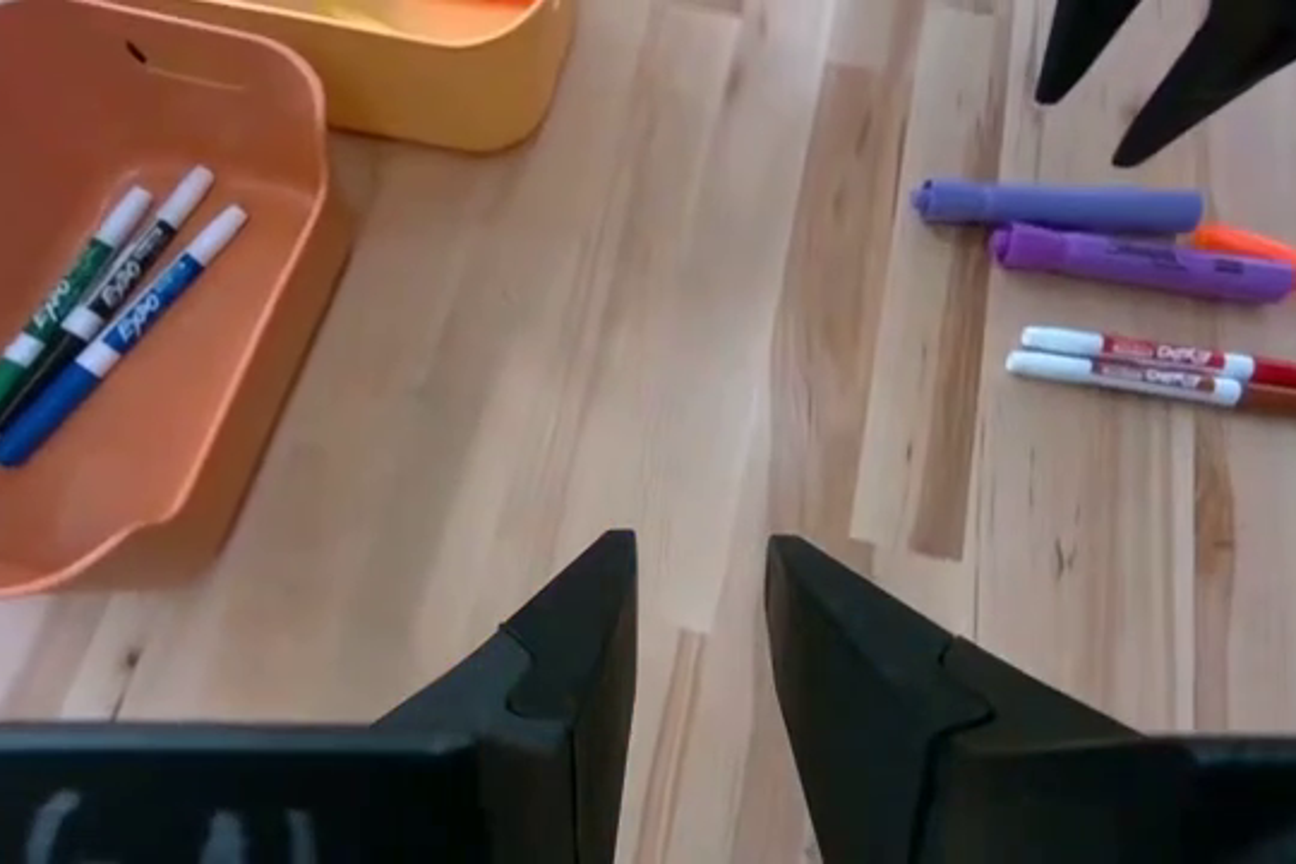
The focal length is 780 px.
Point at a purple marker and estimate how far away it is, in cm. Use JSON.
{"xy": [1184, 272], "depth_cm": 32.3}
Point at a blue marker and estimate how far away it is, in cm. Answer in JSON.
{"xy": [80, 375], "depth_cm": 30.5}
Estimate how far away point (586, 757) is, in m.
0.062
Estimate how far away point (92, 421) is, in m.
0.307
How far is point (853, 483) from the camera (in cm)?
30.5
